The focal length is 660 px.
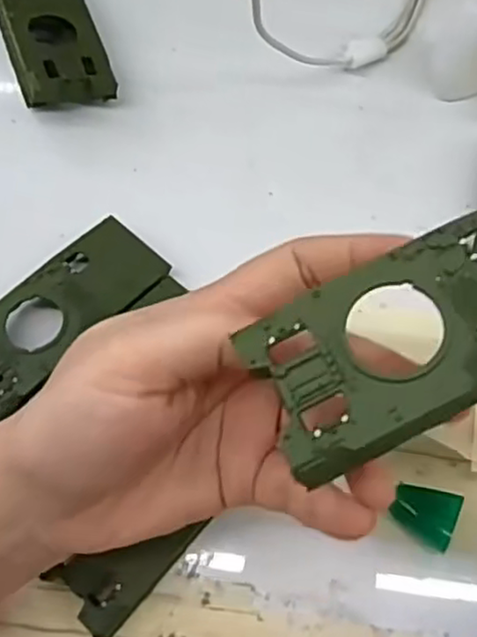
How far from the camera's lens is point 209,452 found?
0.747 ft

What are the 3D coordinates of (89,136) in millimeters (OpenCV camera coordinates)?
(-84, -105, 380)

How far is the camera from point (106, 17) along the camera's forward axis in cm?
42.4

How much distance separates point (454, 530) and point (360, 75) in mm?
258

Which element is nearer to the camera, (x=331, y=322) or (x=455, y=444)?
(x=331, y=322)

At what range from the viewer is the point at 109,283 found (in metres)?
0.33

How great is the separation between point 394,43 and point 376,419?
300 mm

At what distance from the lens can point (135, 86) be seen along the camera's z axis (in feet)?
1.27

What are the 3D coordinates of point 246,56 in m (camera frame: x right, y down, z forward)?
(0.006, -0.162, 0.398)

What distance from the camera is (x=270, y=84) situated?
0.39 metres

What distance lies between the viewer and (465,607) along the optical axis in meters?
0.28

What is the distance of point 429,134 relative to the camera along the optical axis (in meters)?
0.37

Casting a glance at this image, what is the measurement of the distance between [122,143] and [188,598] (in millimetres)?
235

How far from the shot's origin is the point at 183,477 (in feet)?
0.74

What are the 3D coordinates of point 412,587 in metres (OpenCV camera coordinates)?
(0.075, 0.114, 0.291)

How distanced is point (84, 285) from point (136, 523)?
13.8 centimetres

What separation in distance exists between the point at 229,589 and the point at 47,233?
19.5 centimetres

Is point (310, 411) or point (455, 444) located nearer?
point (310, 411)

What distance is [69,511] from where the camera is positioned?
218 mm

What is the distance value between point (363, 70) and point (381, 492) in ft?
0.94

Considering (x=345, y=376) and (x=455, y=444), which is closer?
(x=345, y=376)
